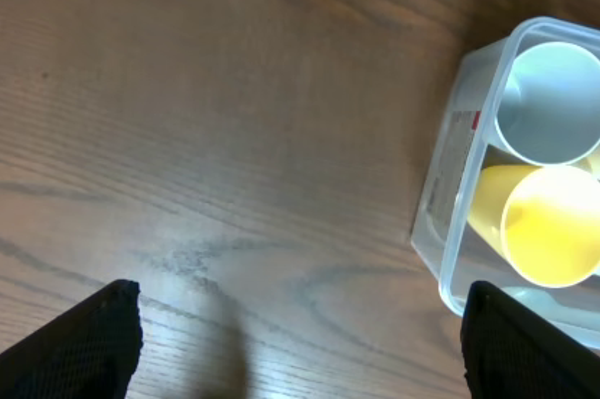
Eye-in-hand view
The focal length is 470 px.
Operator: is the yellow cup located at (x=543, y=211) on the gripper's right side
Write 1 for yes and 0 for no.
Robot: 1
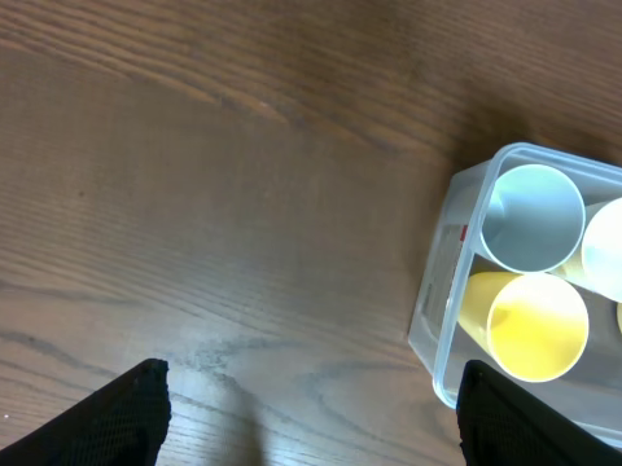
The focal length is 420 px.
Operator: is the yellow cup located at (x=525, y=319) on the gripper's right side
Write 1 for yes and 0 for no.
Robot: 1
